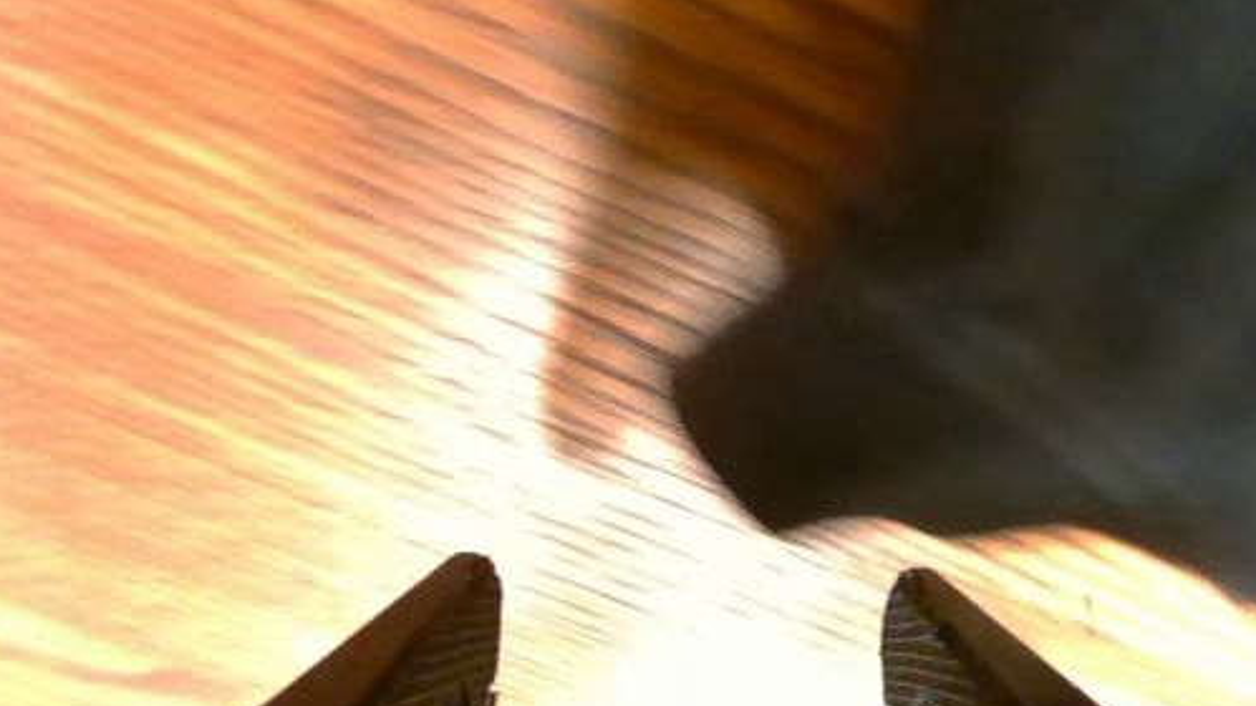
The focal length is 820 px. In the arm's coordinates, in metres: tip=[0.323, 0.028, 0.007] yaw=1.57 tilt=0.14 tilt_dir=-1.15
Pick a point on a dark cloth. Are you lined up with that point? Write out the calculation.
Dark cloth: pixel (1136, 331)
Going straight down, the gripper lands at: (706, 504)
Offset right in the image ≈ 0.046 m
Offset up in the image ≈ 0.031 m
Image right, in the arm's axes = (cos(yaw), sin(yaw)) = (cos(1.57), sin(1.57)) = (0.001, 1.000)
Image up, in the arm's axes = (-sin(yaw), cos(yaw)) = (-1.000, 0.001)
Move = offset right × image right + offset up × image up = 0.046 × (0.001, 1.000) + 0.031 × (-1.000, 0.001) = (-0.031, 0.046) m
Target = tip + move = (0.323, 0.028) + (-0.031, 0.046) = (0.292, 0.074) m
Length of the move = √((-0.031)² + 0.046²) = 0.055 m
Lined up (within 0.02 m)? 0.055 ≥ 0.02, so no
